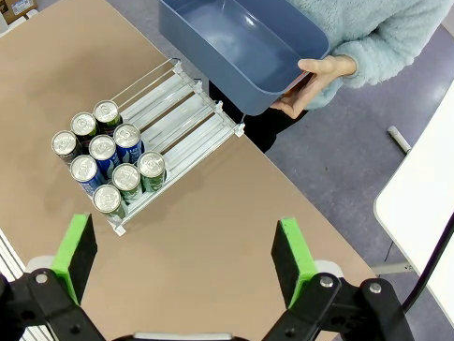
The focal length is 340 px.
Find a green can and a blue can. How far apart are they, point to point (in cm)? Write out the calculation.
Green can: at (152, 163), depth ≈ 62.1 cm
Blue can: at (126, 136), depth ≈ 63.9 cm
Offset in the image plane ≈ 7.1 cm
Depth offset = 63.9 - 62.1 = 1.8 cm
Distance = sqrt(offset in the image plane^2 + depth offset^2) = sqrt(7.1^2 + 1.8^2) = 7.3 cm
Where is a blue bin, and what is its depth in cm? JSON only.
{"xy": [232, 25], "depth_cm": 66.6}
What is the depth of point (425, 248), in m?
0.707
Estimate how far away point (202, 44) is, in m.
0.545
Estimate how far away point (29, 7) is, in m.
1.978
